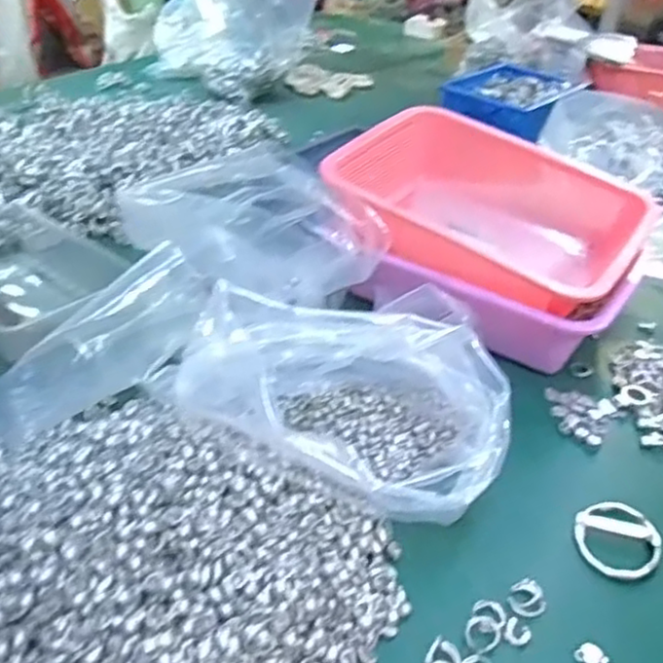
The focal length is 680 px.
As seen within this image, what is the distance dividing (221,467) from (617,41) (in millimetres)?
1338

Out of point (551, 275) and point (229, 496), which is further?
point (551, 275)

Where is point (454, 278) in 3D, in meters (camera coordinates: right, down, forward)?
(0.113, -0.048, 0.619)

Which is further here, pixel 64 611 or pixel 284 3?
pixel 284 3

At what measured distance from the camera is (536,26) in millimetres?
1423

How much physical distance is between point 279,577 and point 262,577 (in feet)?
0.036

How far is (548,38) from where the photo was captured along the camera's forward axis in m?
1.396

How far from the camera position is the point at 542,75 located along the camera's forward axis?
4.093 ft

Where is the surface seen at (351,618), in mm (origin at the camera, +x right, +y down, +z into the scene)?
(13, 179, 423)

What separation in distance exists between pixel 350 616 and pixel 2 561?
204 mm

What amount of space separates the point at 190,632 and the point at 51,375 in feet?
0.774

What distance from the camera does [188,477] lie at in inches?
17.69

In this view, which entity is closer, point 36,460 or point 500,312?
point 36,460

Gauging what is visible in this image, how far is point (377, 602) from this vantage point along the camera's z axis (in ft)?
1.437

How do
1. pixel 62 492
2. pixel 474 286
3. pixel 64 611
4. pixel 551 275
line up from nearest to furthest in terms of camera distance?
pixel 64 611 < pixel 62 492 < pixel 474 286 < pixel 551 275

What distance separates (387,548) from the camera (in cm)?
47.5

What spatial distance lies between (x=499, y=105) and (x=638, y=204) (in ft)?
1.675

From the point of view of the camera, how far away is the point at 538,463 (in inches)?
21.42

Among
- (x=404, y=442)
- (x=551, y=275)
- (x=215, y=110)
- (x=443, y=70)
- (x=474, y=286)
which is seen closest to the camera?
(x=404, y=442)

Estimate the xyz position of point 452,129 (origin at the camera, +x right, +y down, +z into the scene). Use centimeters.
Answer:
(14.0, -23.3, 78.2)

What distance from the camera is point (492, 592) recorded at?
0.450 meters

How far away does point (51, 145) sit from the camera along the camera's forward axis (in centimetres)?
89.4

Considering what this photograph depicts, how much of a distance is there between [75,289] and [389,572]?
45.0cm
